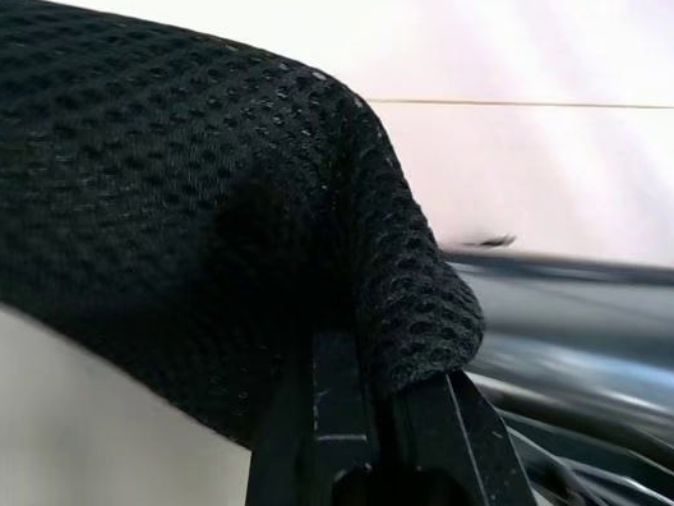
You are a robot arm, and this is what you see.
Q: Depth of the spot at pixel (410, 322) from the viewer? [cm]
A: 6.8 cm.
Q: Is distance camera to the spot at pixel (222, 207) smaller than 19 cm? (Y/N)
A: Y.
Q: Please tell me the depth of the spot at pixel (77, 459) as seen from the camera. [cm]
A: 13.3 cm.
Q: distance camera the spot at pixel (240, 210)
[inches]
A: 3.7 in.
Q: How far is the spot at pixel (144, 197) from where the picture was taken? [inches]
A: 3.5 in.
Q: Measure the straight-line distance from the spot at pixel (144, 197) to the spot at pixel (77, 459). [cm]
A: 8.9 cm.
